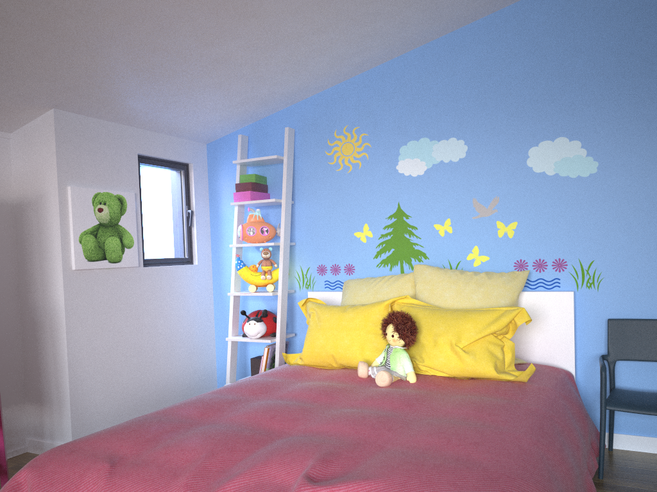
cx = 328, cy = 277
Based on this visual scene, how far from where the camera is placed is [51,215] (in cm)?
298

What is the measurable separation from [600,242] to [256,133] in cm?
222

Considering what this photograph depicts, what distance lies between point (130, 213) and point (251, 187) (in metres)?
0.75

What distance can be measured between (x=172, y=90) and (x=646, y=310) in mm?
2680

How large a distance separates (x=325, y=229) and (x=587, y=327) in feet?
5.29

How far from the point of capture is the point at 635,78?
2.77 m

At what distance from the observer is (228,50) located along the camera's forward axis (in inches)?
109

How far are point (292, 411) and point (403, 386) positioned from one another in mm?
571

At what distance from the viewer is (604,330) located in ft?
9.48

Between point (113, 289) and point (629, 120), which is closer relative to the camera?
point (629, 120)

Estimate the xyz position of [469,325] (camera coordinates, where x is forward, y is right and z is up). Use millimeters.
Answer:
(2539, 629, -214)

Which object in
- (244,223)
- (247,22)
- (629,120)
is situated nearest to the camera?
(247,22)

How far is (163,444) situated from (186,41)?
180cm

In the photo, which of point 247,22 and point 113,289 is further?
point 113,289

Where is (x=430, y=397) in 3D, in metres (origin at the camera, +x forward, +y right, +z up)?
(2.24, 0.40, -0.48)

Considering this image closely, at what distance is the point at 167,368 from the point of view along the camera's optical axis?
3631 millimetres

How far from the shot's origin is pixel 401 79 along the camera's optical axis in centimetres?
331

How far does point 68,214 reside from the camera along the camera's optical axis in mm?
2999

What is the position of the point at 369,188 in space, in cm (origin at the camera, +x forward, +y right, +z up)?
(344, 25, 54)

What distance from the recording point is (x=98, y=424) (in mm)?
3151

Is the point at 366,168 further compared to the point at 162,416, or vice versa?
the point at 366,168

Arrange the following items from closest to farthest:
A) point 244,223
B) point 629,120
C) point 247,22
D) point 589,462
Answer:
point 589,462
point 247,22
point 629,120
point 244,223

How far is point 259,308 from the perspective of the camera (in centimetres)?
386
